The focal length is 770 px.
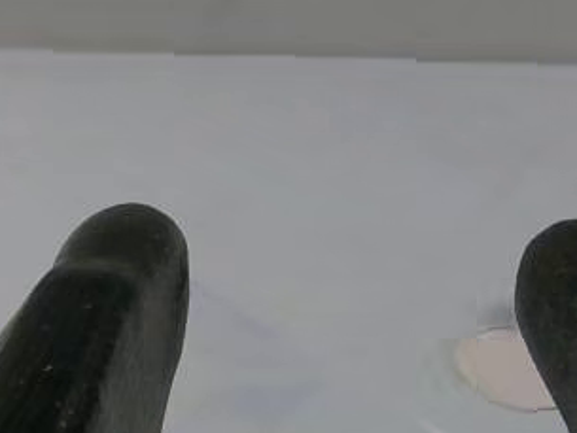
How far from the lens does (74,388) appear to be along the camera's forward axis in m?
0.064

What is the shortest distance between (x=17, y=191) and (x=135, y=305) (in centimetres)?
37.7

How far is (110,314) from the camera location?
0.072 m

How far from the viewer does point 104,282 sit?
7.6cm

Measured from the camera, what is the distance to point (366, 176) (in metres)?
0.471

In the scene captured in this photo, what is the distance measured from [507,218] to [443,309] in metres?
0.117

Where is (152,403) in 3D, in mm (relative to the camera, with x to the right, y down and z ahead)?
(-15, 20, 85)

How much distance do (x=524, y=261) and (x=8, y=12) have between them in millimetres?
791

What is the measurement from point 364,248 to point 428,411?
121 mm

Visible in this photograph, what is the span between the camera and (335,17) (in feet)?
2.647

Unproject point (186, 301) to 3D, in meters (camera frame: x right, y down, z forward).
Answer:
(-0.014, 0.012, 0.107)

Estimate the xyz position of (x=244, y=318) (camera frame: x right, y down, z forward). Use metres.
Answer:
(-0.018, 0.043, 0.326)

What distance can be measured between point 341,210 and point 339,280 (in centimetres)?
7.7

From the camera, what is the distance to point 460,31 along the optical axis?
820mm

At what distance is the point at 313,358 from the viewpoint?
304mm

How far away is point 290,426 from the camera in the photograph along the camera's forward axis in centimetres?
27.1

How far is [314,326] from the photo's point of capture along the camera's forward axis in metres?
0.324
